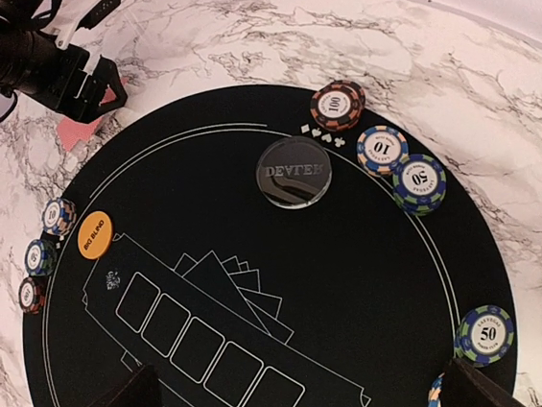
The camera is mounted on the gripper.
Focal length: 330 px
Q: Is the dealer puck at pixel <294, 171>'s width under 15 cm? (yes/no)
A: Yes.
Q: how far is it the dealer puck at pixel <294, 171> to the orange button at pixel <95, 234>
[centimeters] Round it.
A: ~21 cm.
